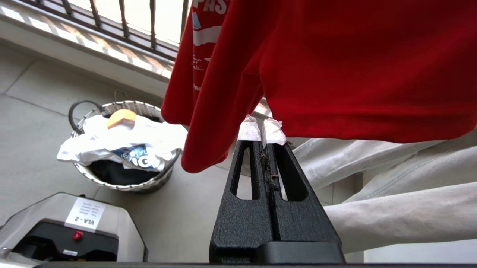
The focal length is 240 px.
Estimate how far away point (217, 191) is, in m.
1.159
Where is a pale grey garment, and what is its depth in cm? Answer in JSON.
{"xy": [425, 216], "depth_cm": 36.3}
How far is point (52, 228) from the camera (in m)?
0.774
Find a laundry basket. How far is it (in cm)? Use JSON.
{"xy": [146, 110], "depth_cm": 93.8}
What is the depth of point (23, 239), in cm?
74.9
